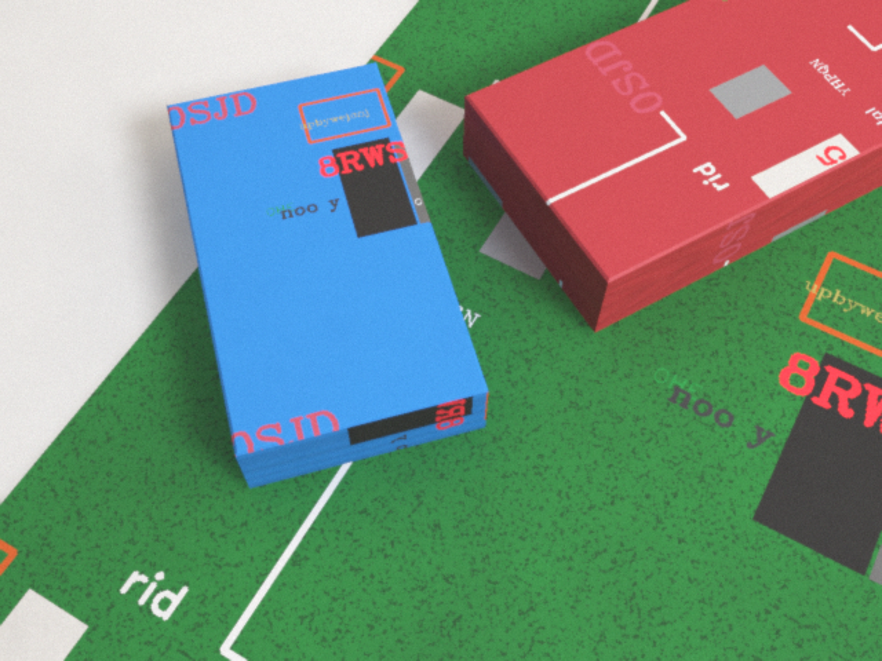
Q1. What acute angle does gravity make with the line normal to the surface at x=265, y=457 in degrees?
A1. 90 deg

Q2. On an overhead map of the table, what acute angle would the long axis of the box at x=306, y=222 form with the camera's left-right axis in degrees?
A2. 74 deg

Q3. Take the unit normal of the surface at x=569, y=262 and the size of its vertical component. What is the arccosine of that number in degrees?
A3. 90 deg

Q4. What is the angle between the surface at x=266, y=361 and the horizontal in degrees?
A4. 0 deg

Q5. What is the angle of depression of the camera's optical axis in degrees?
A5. 60 deg

